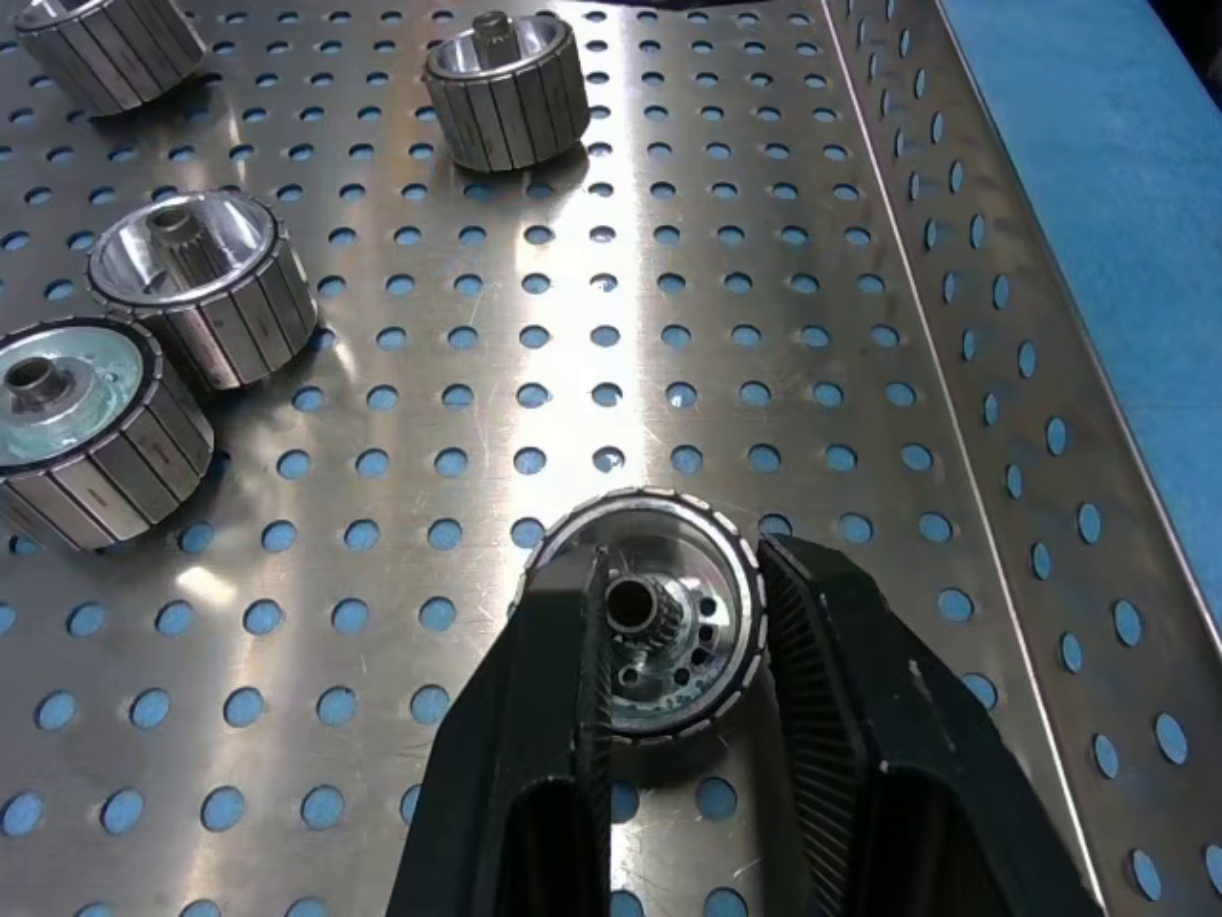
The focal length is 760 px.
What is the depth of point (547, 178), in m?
0.176
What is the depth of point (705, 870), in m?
0.101
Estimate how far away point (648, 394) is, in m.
0.143
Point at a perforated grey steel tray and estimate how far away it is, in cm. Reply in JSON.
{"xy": [783, 304], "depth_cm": 15.4}
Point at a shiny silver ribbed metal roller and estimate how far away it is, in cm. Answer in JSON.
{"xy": [506, 86], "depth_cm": 16.0}
